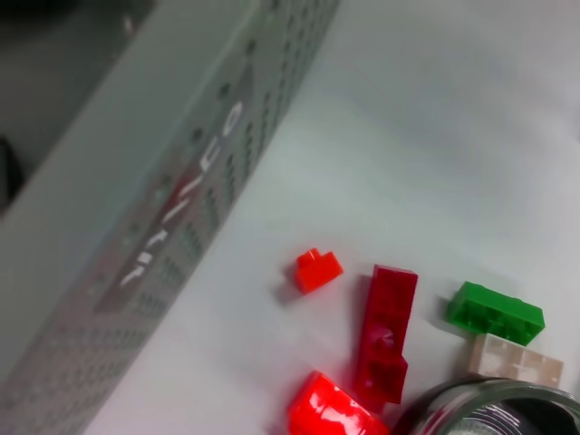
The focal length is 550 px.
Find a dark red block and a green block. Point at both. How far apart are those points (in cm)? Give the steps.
Dark red block: pixel (381, 367), depth ≈ 20.4 cm
Green block: pixel (480, 310), depth ≈ 20.8 cm
Gap across the image ≈ 4.3 cm
Depth gap = 20.8 - 20.4 = 0.4 cm
Total distance = sqrt(gap across the image^2 + depth gap^2) = sqrt(4.3^2 + 0.4^2) = 4.3 cm
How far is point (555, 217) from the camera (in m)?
0.229
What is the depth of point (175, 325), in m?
0.208
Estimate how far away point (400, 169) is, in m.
0.227
